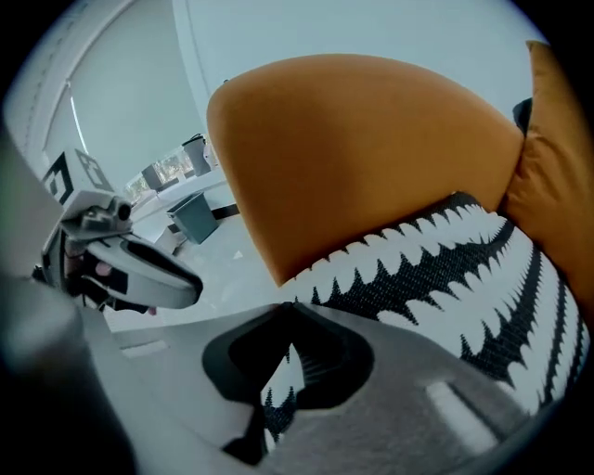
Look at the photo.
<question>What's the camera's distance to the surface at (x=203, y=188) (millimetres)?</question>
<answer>That's 889 millimetres.</answer>
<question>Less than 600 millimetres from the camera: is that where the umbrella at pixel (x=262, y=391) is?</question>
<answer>I can't spot any umbrella.</answer>
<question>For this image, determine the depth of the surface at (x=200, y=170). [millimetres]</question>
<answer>Maybe 804 millimetres.</answer>
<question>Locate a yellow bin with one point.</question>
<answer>I don't see any yellow bin in this image.</answer>
